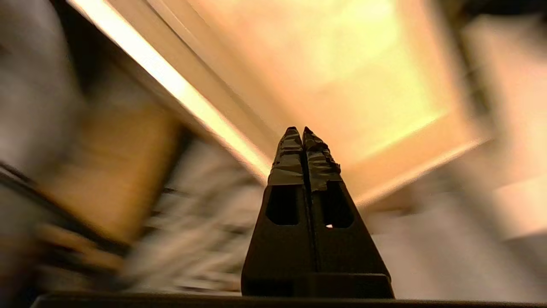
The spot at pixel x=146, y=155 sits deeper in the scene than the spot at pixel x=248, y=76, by 36 centimetres.
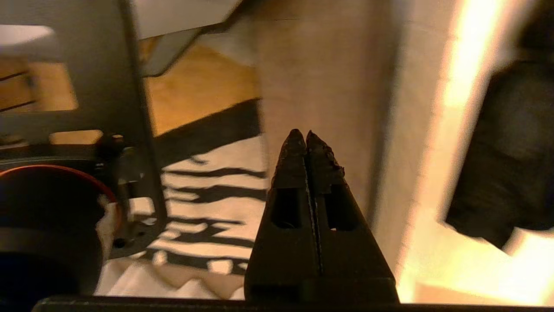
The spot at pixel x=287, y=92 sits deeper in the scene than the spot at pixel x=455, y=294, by 21 centimetres.
